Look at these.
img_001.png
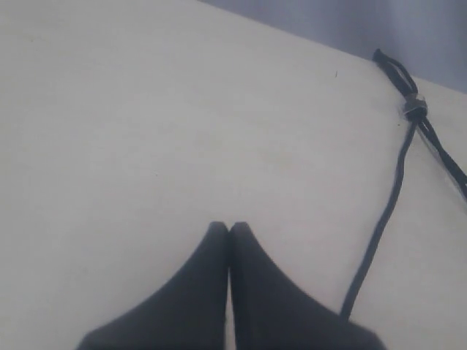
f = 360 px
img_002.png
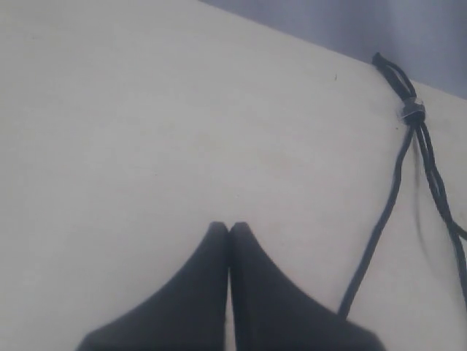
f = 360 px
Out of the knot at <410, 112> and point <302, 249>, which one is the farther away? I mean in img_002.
knot at <410, 112>
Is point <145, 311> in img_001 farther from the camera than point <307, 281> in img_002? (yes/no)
No
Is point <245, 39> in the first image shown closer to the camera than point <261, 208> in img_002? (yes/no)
No
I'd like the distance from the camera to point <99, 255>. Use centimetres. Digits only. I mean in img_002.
25.9
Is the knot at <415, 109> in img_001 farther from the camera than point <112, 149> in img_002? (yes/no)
Yes
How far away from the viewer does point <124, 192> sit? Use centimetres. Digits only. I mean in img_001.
29.9
